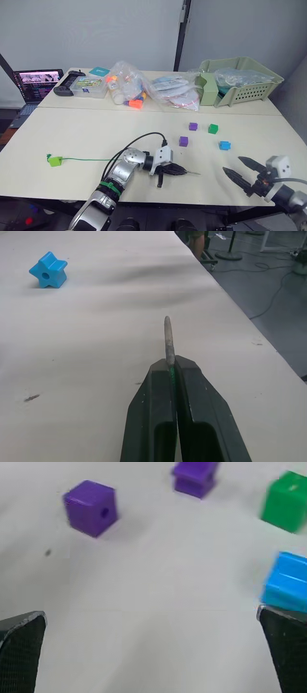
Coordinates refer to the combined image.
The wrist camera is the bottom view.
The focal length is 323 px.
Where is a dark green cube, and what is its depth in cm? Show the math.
Position in the image: (291, 500)
Endpoints: (280, 528), (301, 475)
Span in the image = √((301 − 280)² + (528 − 475)²) = 57 px
Real span ≈ 3.8 cm
Depth = focal length × real span ÷ span in the image = 323 × 3.8 ÷ 57 = 21.5 cm
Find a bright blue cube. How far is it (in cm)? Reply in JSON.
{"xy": [298, 581], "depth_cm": 16.7}
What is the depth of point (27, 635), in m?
0.086
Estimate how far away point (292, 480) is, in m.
0.221
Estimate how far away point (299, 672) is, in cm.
7.9
